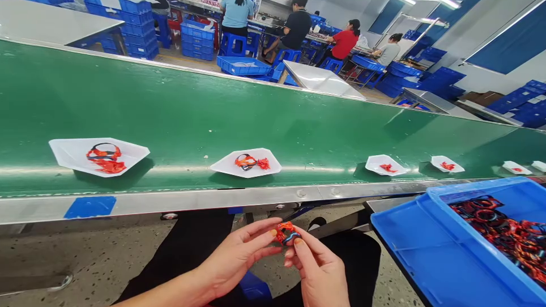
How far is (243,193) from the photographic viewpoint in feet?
1.045

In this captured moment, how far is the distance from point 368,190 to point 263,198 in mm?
250

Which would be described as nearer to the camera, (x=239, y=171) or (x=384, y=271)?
(x=239, y=171)

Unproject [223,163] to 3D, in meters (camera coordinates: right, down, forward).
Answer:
(-0.092, 0.026, 0.330)

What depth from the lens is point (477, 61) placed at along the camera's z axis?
591.4 centimetres

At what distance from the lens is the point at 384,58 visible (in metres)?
3.592

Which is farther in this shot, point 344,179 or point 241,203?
point 344,179

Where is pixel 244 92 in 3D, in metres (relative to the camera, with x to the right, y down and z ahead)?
(-0.105, -0.300, 0.650)

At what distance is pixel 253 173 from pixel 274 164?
0.049 meters

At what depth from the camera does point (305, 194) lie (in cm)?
34.5

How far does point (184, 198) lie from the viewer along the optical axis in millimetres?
281

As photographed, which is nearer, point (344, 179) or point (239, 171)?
point (239, 171)

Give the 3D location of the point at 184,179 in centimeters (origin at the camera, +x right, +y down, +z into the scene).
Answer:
(-15.6, 6.1, 31.0)

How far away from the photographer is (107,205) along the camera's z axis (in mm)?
243

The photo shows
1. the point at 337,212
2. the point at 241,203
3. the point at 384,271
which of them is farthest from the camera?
the point at 337,212

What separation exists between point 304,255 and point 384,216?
0.181 metres

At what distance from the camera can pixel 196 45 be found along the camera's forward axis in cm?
240.3

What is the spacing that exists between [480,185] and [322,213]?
0.940 m

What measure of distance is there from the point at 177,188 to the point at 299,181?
23.0 cm

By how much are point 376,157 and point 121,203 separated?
570mm

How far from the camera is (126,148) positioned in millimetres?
308

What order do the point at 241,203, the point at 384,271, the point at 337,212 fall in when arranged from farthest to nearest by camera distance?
the point at 337,212 → the point at 384,271 → the point at 241,203

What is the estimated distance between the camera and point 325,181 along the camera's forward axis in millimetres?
392
